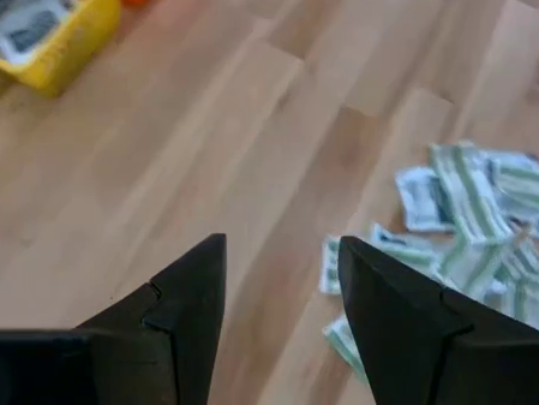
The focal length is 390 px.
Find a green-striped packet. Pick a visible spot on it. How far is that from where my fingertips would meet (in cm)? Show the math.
Where the fingertips would meet: at (285, 260), depth ≈ 11.0 cm
Green-striped packet: at (459, 160), depth ≈ 29.5 cm
Forward = object depth - fingertip depth = 29.5 - 11.0 = 18.5 cm
Right of the fingertips ≈ 14.9 cm
Down from the fingertips ≈ -4.3 cm
Distance = sqrt(forward^2 + right^2 + down^2) = sqrt(18.5^2 + 14.9^2 + (-4.3)^2) = 24.1 cm
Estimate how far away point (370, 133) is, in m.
0.303
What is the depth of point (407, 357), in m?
0.070
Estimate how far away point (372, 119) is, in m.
0.308
